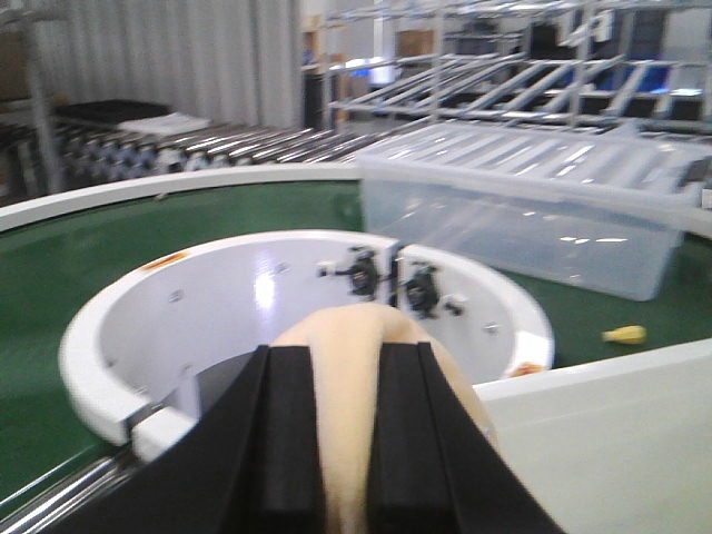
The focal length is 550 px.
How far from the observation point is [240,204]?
1360mm

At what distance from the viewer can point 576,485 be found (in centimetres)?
32.8

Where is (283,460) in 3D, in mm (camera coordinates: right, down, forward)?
(-10, 36, 91)

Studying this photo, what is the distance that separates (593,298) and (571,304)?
0.139 ft

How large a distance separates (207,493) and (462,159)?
39.37 inches

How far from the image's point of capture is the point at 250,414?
3.74 inches

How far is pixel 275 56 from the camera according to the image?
252.3 cm

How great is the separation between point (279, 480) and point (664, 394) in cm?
31.1

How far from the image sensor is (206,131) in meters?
2.488

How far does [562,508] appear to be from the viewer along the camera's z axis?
0.332 m

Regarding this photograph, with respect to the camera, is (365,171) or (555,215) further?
(365,171)

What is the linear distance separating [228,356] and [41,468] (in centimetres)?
49.4

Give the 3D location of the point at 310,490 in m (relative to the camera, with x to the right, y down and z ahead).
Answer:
(-0.005, 0.038, 0.086)

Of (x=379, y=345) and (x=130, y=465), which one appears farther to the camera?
(x=130, y=465)

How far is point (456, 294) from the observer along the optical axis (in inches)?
35.27

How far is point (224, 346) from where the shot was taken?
3.390 feet

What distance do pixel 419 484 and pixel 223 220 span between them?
1204 mm

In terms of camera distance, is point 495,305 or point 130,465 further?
point 495,305

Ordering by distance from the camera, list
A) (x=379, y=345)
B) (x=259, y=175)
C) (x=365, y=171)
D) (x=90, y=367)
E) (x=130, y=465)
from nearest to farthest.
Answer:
(x=379, y=345) → (x=130, y=465) → (x=90, y=367) → (x=365, y=171) → (x=259, y=175)

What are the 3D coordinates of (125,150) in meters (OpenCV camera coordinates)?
(-0.902, -0.388, 2.283)

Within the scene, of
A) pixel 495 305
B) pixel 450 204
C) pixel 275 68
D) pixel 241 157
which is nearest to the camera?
pixel 495 305

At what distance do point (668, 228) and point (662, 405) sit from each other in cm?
54.4

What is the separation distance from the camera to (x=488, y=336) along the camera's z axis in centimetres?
82.1
